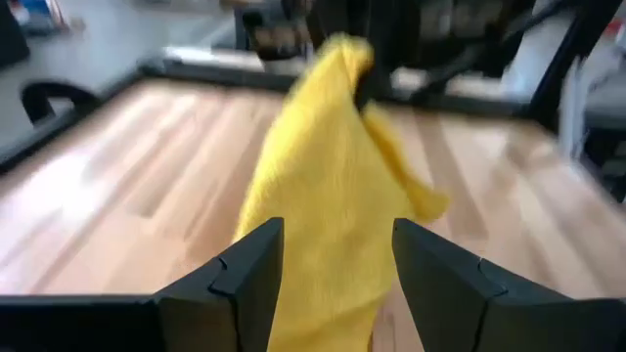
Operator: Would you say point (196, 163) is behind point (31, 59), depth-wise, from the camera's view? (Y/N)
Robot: N
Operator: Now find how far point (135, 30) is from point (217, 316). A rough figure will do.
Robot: ~4577 millimetres
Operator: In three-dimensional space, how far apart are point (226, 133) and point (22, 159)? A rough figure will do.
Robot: ~245 millimetres
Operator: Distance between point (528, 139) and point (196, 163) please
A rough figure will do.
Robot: ~532 millimetres
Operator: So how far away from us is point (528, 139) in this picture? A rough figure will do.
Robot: ~531 millimetres
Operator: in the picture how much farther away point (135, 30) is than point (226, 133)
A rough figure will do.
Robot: ~3233 millimetres
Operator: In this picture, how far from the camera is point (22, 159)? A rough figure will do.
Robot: ~379 millimetres
